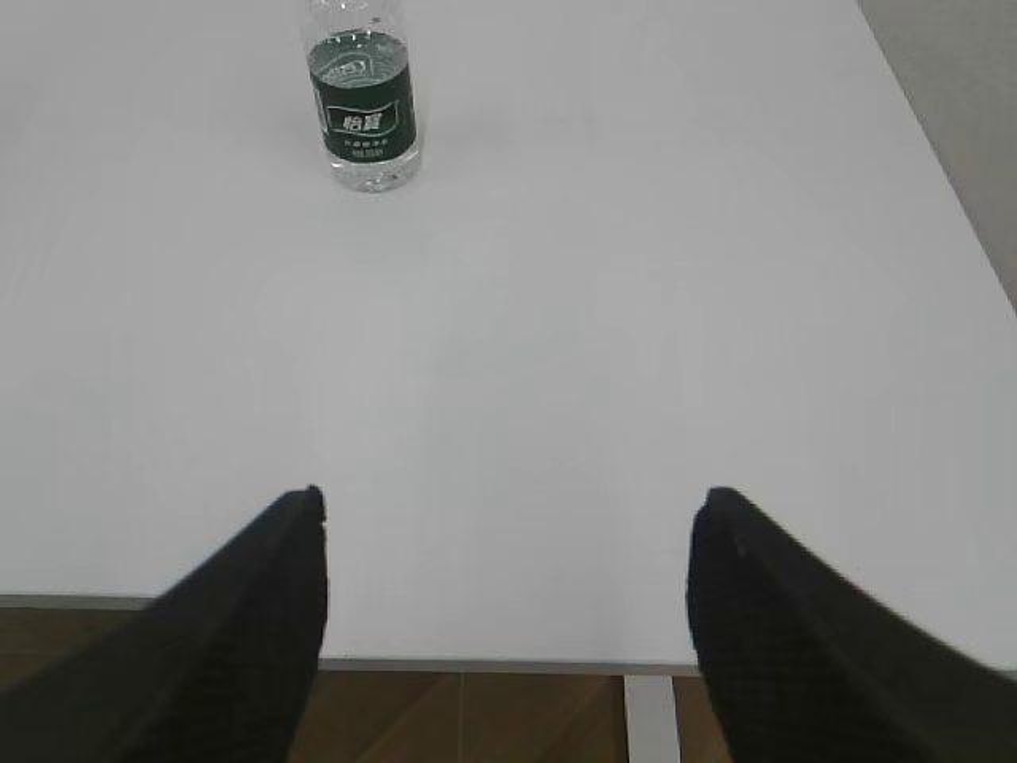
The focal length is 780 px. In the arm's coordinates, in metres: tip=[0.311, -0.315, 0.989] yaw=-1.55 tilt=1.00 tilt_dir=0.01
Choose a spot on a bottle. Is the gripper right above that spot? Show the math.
Bottle: at (355, 38)
Spot straight below the gripper: (486, 731)
Error right in the picture ≈ -0.076 m
Error up in the picture ≈ 0.347 m
Picture right, in the arm's axes = (cos(yaw), sin(yaw)) = (cos(-1.55), sin(-1.55)) = (0.021, -1.000)
Picture up, in the arm's axes = (-sin(yaw), cos(yaw)) = (1.000, 0.021)
Move = error right · picture right + error up · picture up = -0.076 · (0.021, -1.000) + 0.347 · (1.000, 0.021) = (0.345, 0.083) m
Target = tip + move = (0.311, -0.315) + (0.345, 0.083) = (0.656, -0.232) m
Distance to move = √(0.345² + 0.083²) = 0.355 m
Lined up (within 0.02 m)? 0.355 ≥ 0.02, so no
